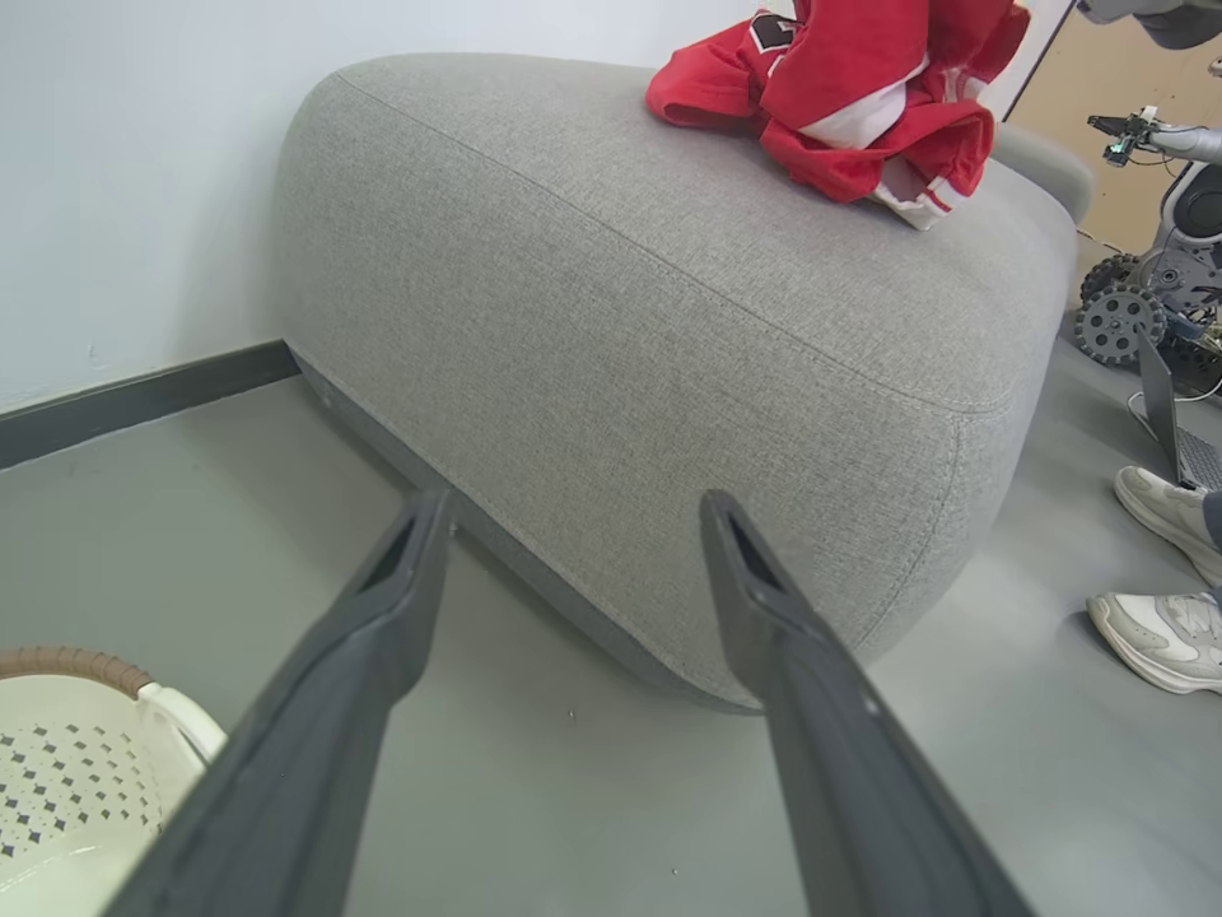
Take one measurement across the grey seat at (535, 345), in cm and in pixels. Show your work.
True size ~ 53.7 cm
Endpoints: (272, 275), (1013, 472)
Apparent size = sqrt((1013 - 272)**2 + (472 - 275)**2) = 767 px
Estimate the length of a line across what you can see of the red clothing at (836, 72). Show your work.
True size ~ 18.9 cm
Endpoints: (717, 34), (995, 123)
Apparent size = sqrt((995 - 717)**2 + (123 - 34)**2) = 292 px
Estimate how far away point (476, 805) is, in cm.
41.5
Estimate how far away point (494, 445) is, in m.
0.42
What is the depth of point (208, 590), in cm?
46.5
